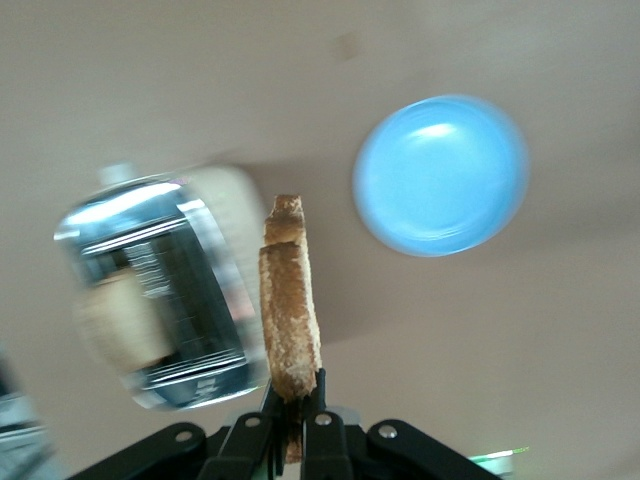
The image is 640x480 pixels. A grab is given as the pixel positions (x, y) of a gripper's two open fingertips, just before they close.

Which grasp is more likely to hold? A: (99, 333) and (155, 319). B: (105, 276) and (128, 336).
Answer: A

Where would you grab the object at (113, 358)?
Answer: [[78, 300], [138, 284]]

